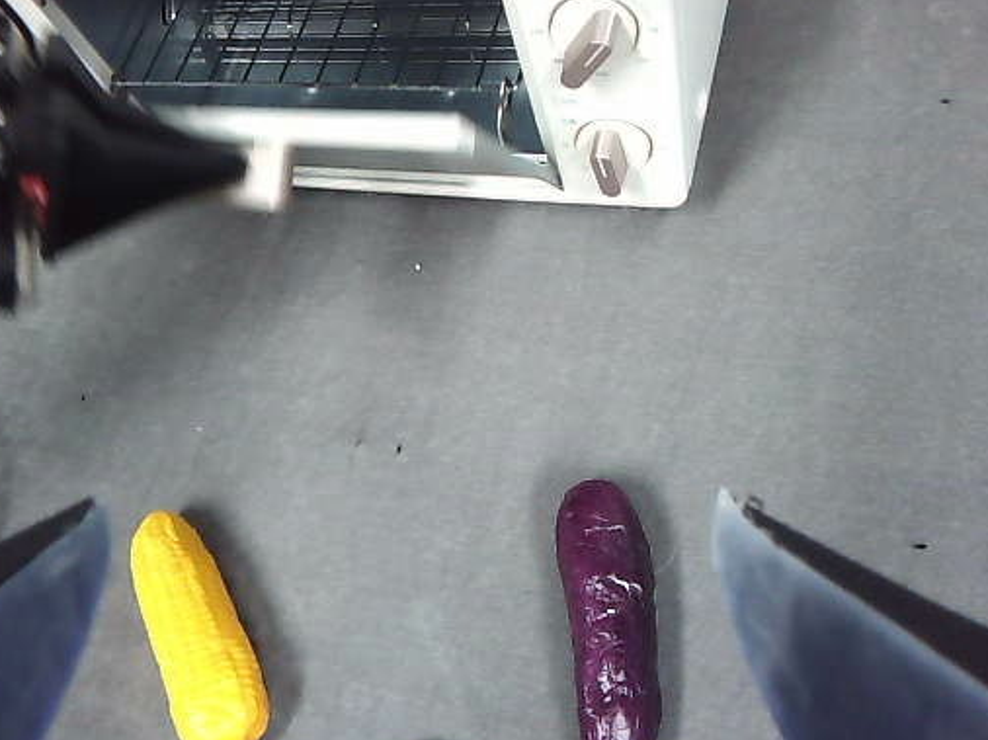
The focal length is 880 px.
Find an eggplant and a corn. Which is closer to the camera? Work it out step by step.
Eggplant: pixel (612, 651), depth ≈ 36.6 cm
Corn: pixel (198, 639), depth ≈ 41.4 cm
Comparison: 36.6 < 41.4
Answer: eggplant
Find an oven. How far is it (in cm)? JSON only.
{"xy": [645, 0], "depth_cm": 34.0}
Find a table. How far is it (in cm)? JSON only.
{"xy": [428, 375], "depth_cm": 48.7}
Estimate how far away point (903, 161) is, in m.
0.462
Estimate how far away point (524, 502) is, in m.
0.441
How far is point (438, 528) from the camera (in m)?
0.448
